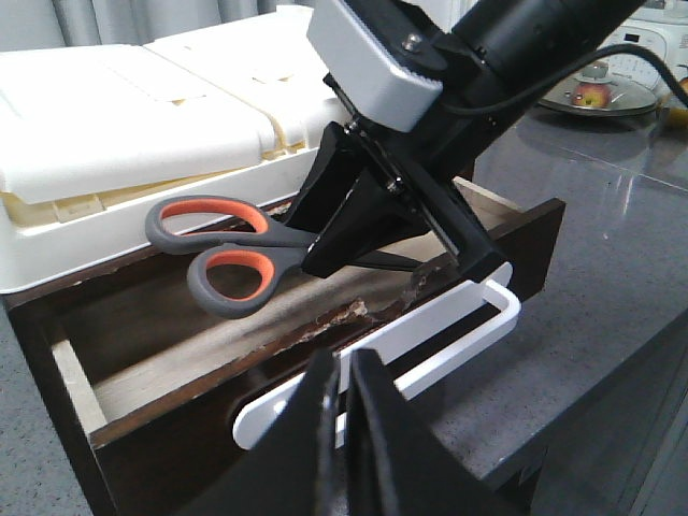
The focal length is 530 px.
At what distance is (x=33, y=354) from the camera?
0.848ft

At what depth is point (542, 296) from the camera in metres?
0.56

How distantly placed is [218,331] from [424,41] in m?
0.23

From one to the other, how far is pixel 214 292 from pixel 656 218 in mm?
654

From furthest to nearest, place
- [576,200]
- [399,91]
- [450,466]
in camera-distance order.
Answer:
1. [576,200]
2. [399,91]
3. [450,466]

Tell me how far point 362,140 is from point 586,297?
1.281 ft

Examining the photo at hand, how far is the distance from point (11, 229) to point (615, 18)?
27.8cm

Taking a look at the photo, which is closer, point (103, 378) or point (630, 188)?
point (103, 378)

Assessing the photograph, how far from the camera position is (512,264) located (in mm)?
352

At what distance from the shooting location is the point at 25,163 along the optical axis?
0.23 m

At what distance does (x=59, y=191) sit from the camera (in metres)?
0.25

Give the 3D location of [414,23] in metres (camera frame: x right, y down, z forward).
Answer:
(0.031, -0.094, 0.234)

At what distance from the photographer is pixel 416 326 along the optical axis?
30.1cm

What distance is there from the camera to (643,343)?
1.665 feet

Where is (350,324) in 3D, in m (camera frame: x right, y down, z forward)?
(0.003, 0.045, 0.272)

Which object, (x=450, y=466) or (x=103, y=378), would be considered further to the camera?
(x=103, y=378)

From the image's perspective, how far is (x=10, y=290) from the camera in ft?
0.82

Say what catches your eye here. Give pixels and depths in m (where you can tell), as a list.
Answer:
- drawer (192, 355): 0.334 m
- scissors (220, 253): 0.262 m
- white handle (473, 323)
